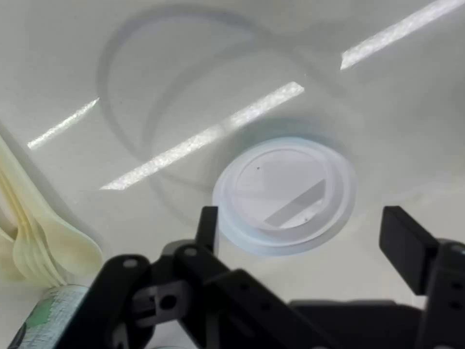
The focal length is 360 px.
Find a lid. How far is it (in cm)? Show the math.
Pixel: (285, 190)
Edge pixels: (213, 196), (355, 196)
Size in the image = 355 − 213 = 142 px
Physical size ≈ 9.9 cm
Depth = focal length × physical size / size in the image = 360 × 9.9 / 142 = 25.1 cm
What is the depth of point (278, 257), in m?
0.28
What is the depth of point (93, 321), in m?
0.09
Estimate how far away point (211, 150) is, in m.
0.23
